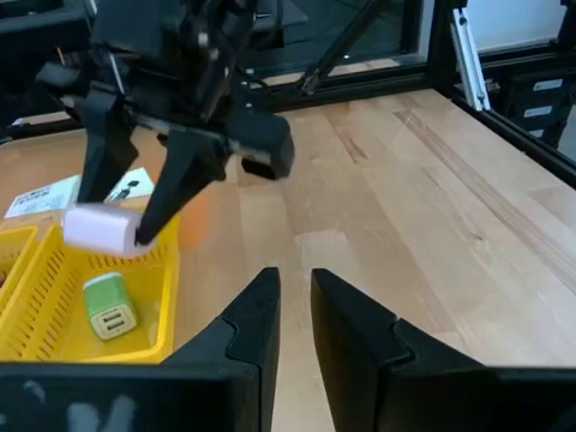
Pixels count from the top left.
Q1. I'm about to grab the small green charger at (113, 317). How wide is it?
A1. approximately 0.029 metres

